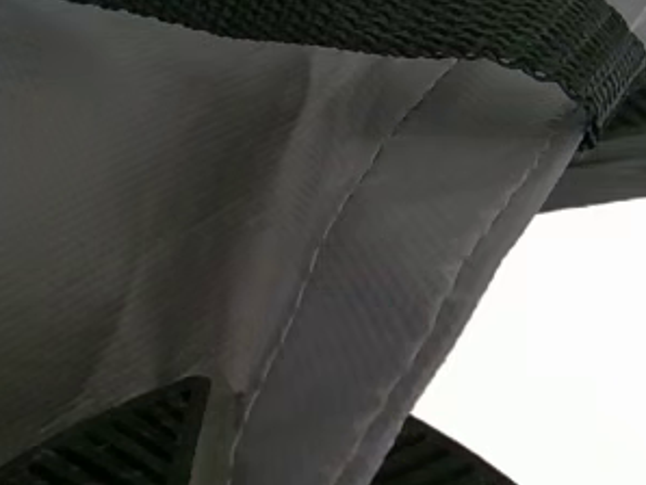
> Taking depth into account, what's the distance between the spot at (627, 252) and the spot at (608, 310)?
3.6 cm
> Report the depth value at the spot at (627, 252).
44.3 cm
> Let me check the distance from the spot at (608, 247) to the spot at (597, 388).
7.4 cm
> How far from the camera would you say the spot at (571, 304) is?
41.6 cm
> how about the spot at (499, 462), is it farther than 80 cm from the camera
nope
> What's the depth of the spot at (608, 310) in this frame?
42.8 cm
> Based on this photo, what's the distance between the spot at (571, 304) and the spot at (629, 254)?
5.3 cm
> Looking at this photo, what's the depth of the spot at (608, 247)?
43.7 cm
